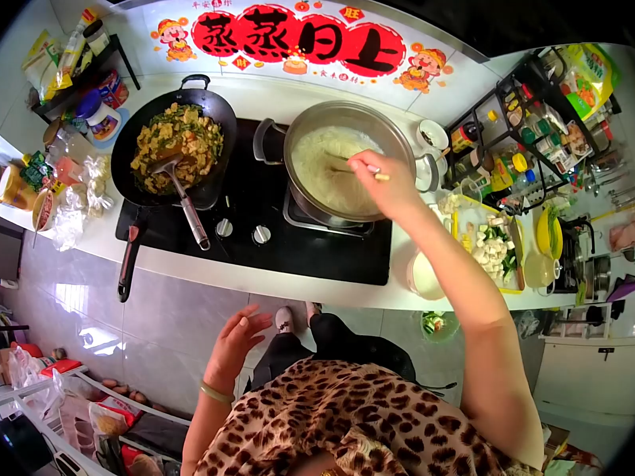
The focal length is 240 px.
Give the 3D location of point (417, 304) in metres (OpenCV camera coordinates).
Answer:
(0.268, 0.178, 0.603)

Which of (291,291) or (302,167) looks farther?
(291,291)

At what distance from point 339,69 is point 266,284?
1.990ft

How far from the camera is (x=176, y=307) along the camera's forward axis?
119.0cm

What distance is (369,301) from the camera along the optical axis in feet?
1.974

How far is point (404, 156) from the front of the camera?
0.478m

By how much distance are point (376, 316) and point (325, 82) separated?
51.03 inches

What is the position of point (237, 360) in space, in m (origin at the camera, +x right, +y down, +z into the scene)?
(-0.145, 0.225, 0.389)

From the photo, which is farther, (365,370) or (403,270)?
(403,270)

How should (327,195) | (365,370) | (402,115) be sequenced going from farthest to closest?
(402,115) > (327,195) > (365,370)

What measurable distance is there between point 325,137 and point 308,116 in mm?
84

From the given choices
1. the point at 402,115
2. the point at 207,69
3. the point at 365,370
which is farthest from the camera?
the point at 402,115

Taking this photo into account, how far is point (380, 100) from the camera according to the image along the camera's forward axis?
26.15 inches

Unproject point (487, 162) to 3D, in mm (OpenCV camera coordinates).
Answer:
(513, -227, 580)

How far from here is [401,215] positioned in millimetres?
320

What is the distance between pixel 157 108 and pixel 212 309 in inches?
39.98

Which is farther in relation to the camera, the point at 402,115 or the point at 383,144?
the point at 402,115

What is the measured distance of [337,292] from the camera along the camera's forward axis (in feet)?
1.907

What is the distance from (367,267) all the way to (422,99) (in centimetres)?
53.8

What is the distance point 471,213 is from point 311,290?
1.923 feet

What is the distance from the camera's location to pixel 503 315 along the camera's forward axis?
0.253 metres

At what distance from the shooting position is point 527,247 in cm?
82.7

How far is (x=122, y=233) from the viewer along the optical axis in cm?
48.2
